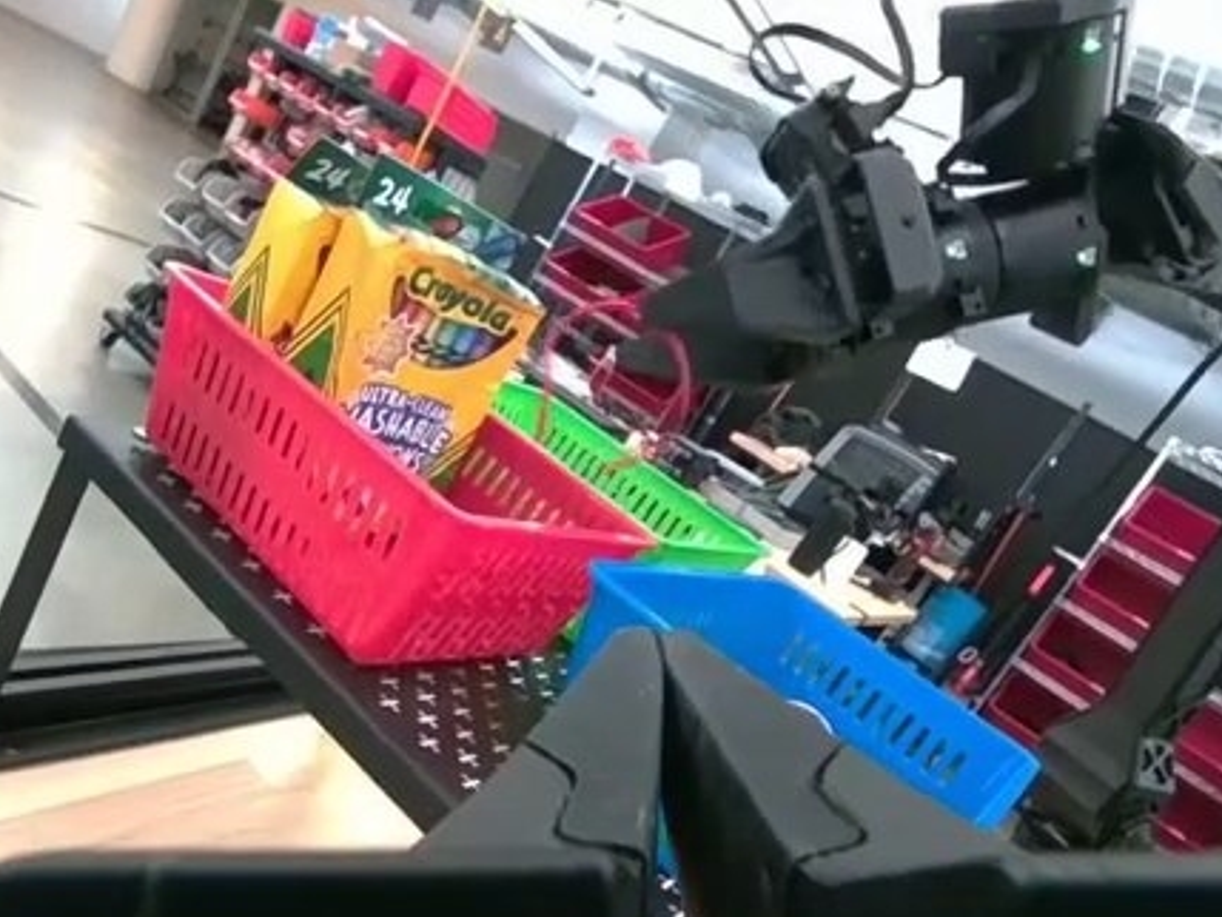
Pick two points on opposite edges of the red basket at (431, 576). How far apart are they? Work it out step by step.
True size: about 15.5 cm
Opposite edges: (160, 356), (559, 630)
Size in the image = sqrt((559 - 160)^2 + (630 - 356)^2) = 484 px
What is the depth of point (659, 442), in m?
2.35
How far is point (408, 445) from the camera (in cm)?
31.9
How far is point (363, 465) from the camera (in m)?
0.24
